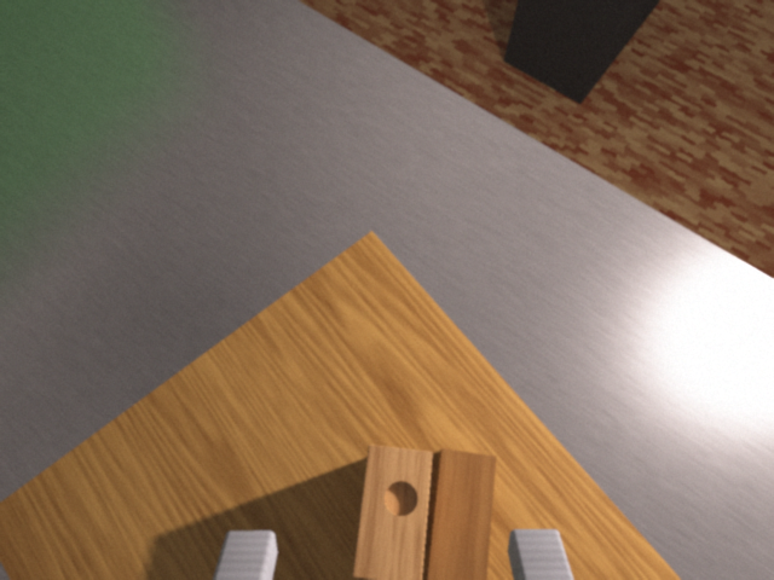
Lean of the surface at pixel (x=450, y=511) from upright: 90 deg
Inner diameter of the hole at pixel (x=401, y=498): 0.6 inches
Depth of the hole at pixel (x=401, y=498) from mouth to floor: 0.2 inches
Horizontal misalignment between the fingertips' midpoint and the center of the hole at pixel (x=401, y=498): 0.3 inches
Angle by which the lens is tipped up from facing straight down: 20 deg
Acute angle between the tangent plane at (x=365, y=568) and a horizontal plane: 0 deg
